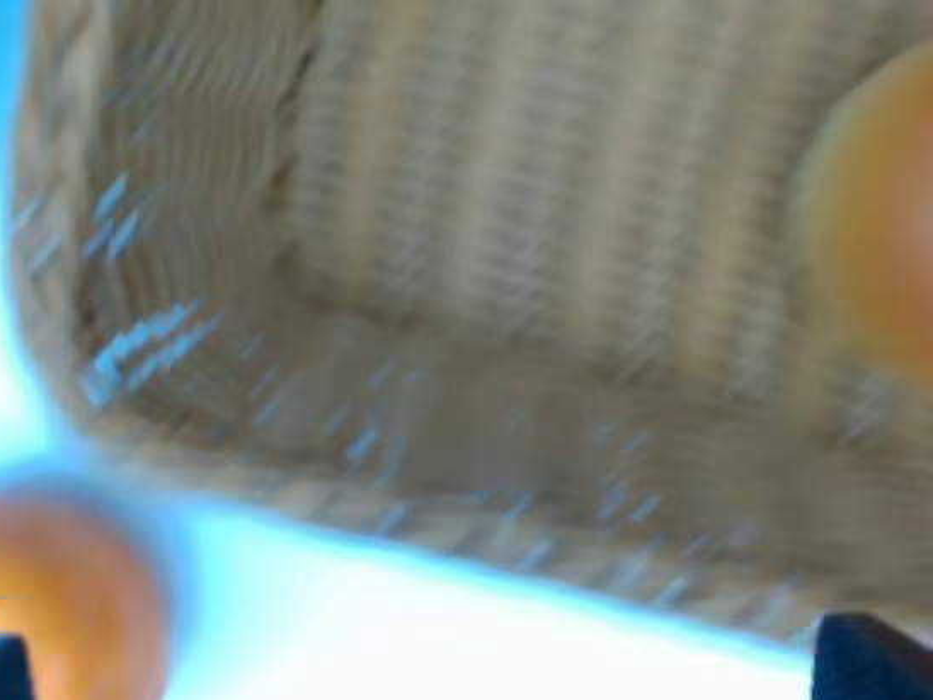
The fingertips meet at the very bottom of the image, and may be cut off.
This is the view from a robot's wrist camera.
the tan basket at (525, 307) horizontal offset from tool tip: 2.7 cm to the right.
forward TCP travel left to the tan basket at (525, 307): 11.8 cm.
